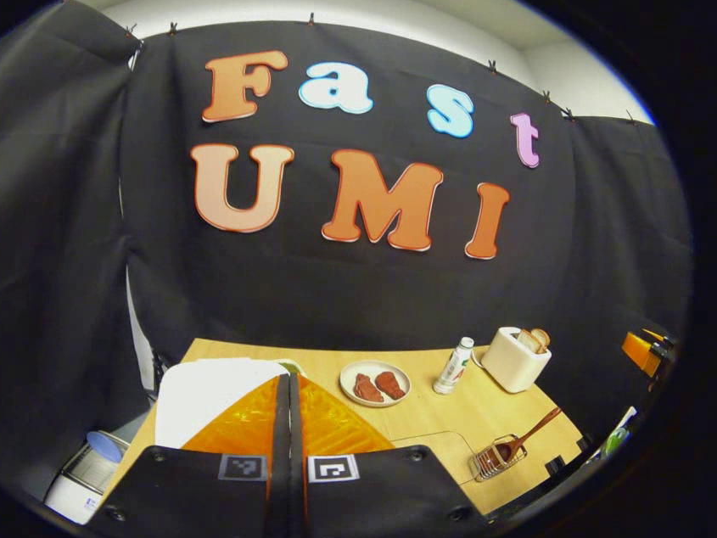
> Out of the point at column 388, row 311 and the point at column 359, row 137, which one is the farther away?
The point at column 388, row 311.
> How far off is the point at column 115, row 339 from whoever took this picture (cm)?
65.7 centimetres.
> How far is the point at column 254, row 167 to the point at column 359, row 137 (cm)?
34.0 centimetres.
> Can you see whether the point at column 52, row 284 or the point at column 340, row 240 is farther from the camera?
The point at column 340, row 240.
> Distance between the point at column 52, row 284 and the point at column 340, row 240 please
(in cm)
87.0 centimetres.
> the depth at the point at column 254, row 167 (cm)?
72.4 centimetres.
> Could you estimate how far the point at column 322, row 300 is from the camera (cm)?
90.3 centimetres.
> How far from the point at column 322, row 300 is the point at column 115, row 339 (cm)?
79.5 centimetres.
